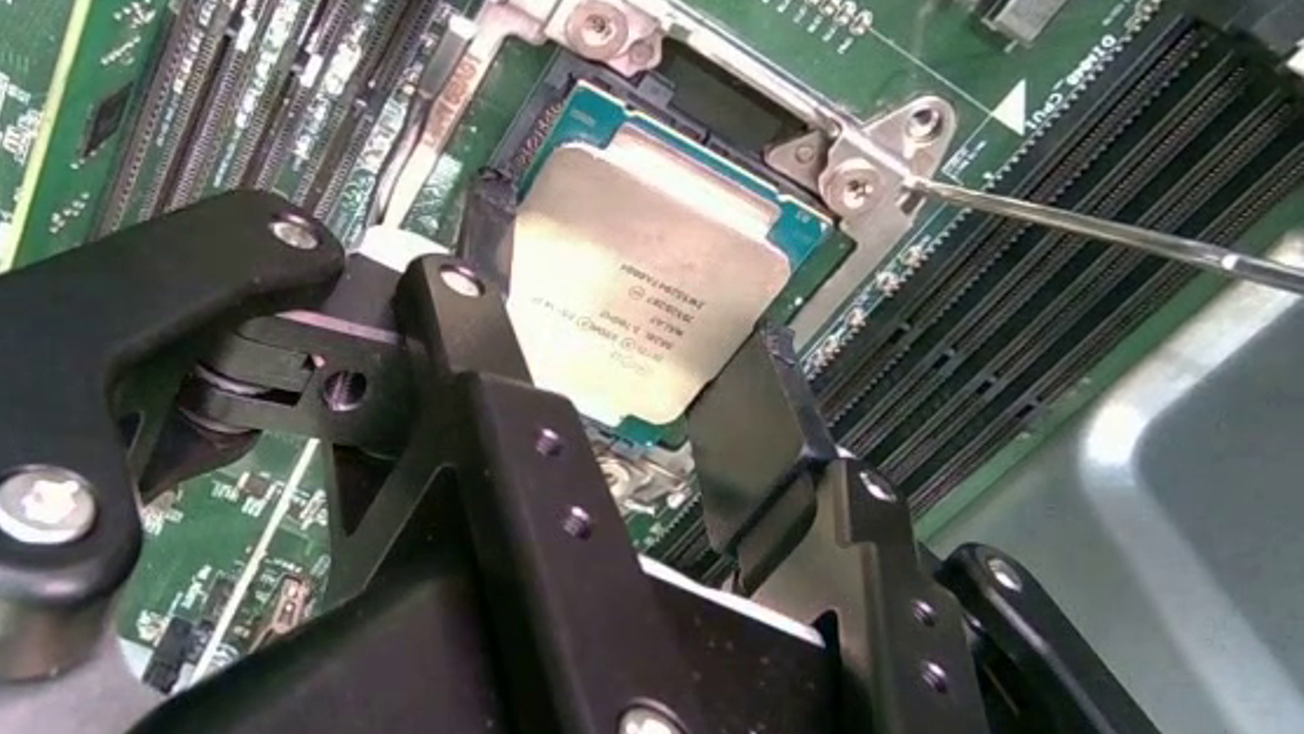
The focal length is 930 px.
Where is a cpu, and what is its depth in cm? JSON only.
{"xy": [648, 273], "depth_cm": 14.7}
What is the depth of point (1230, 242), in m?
0.147
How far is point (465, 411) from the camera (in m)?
0.087
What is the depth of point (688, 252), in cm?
14.4
